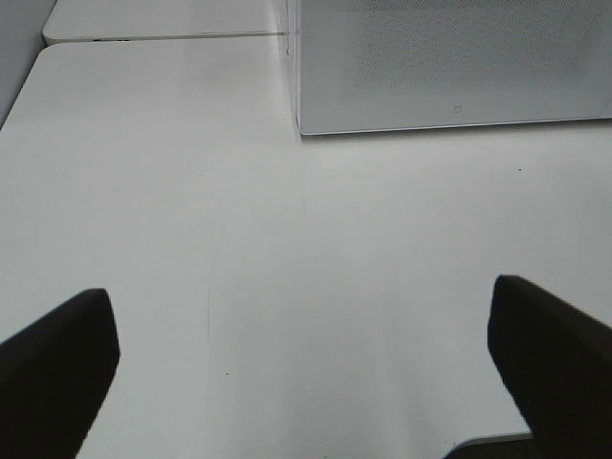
The fingertips would draw even with the microwave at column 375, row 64 after a forward move of 38.7 centimetres.
For the TCP to aim directly at the microwave, the required in-plane correction is 7.6 centimetres to the right and 3.9 centimetres up.
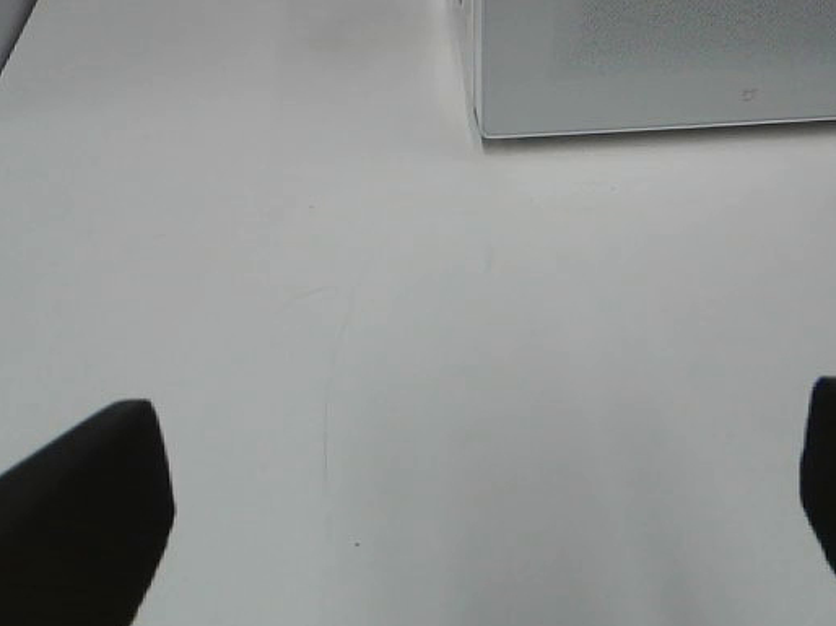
The fingertips would draw even with the microwave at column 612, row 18 after a forward move of 38.8 centimetres.
For the TCP to aim directly at the microwave, the required in-plane correction is 7.8 centimetres to the right and 3.9 centimetres up.
